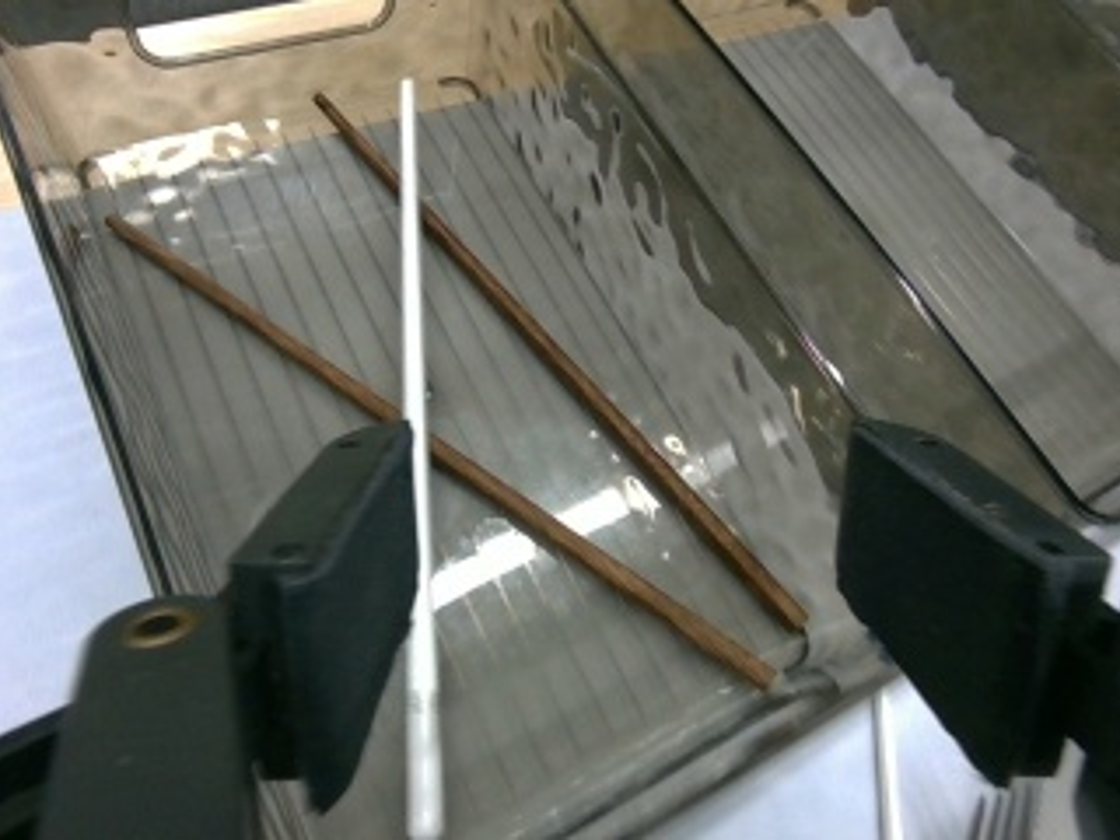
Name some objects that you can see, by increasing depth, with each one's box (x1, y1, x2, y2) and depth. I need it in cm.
- white stick: [399, 80, 444, 840], 19.3 cm
- white stick: [872, 686, 903, 840], 22.6 cm

